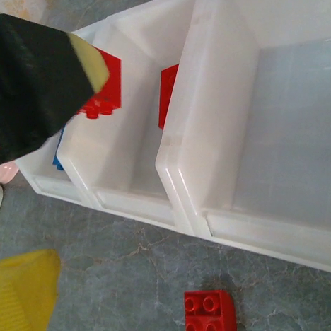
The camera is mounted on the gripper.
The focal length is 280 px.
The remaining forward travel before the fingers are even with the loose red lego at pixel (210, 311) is 5.6 centimeters.
